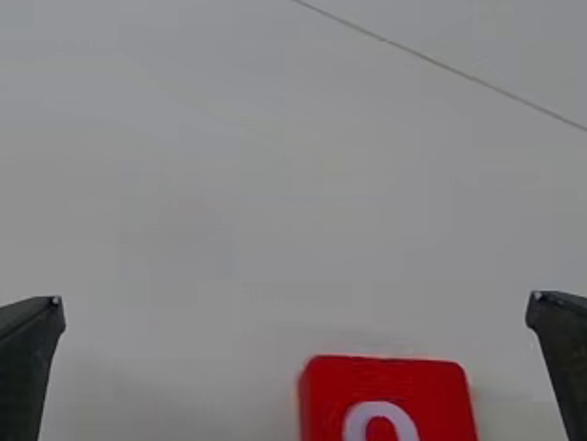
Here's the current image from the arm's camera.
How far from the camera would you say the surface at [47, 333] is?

3.7 inches

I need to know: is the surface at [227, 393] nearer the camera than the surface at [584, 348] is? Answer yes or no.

No

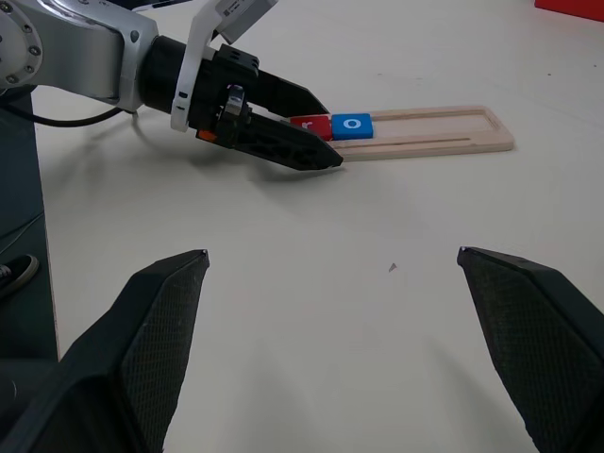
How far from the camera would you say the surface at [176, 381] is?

3.1 inches

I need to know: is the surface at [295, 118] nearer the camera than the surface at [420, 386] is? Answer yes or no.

No

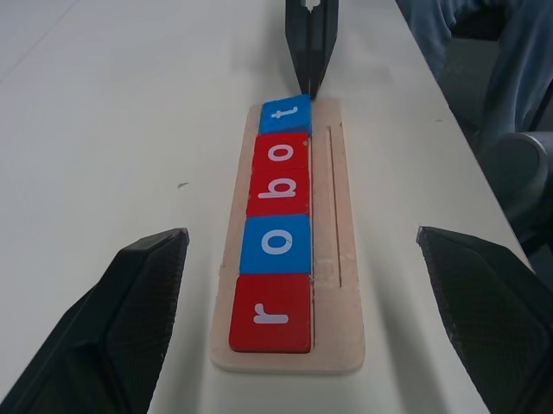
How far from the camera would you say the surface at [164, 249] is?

3.3 inches

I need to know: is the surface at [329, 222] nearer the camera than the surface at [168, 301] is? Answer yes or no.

No

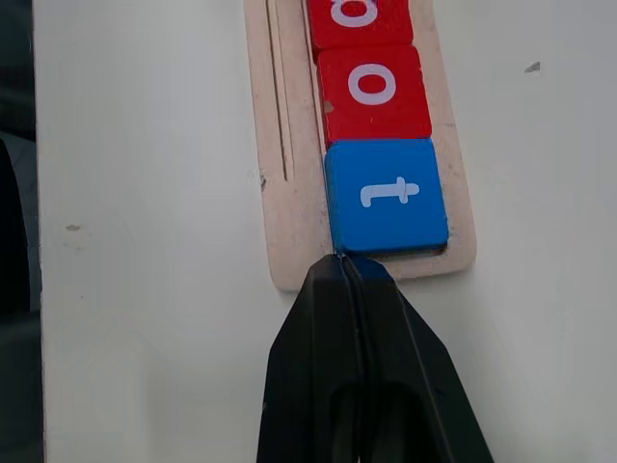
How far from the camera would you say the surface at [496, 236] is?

4.6 inches

